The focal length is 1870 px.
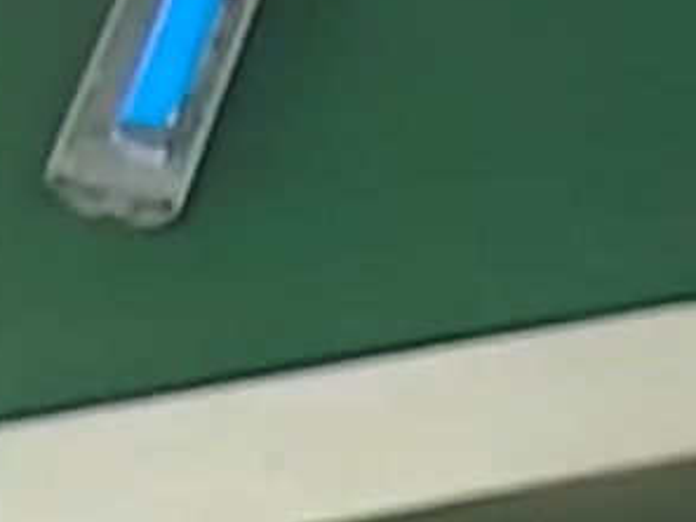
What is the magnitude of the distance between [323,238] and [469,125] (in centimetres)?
6.4

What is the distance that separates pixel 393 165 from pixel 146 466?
273 mm

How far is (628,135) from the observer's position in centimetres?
64.4

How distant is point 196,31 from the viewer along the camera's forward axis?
1.505 ft

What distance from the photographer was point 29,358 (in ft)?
2.084

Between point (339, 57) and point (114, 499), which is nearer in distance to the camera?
point (114, 499)

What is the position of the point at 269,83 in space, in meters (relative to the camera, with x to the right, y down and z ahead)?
(-0.027, -0.062, 0.647)

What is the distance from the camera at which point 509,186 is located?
25.70 inches

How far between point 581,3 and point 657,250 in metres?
0.088

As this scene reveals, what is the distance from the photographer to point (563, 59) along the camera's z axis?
0.646 meters

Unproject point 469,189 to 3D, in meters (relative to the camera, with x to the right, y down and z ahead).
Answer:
(0.042, -0.025, 0.654)

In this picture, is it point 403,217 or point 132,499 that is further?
point 403,217

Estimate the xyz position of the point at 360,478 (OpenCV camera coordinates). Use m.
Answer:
(0.003, 0.046, 0.397)

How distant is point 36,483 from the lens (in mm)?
397

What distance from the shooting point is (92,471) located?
1.306 feet

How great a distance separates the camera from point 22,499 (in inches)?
15.54

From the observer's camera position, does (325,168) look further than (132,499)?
Yes

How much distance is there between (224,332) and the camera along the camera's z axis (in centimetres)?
65.3

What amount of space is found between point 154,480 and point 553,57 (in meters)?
0.296

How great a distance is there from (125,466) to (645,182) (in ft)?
0.968

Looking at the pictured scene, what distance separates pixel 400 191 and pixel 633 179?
0.260ft
